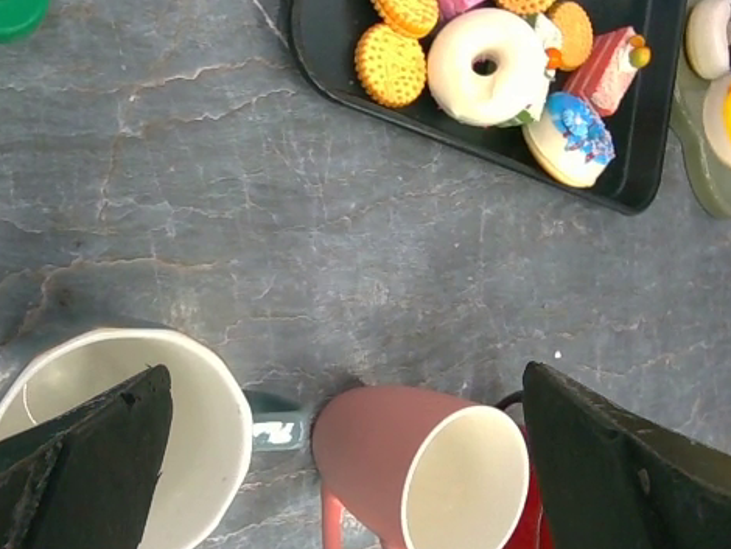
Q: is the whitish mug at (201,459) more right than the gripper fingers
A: No
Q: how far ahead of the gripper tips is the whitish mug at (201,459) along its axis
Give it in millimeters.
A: The whitish mug at (201,459): 16 millimeters.
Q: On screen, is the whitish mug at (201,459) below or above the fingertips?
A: The whitish mug at (201,459) appears below the fingertips in the photo.
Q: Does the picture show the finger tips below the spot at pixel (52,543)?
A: No.
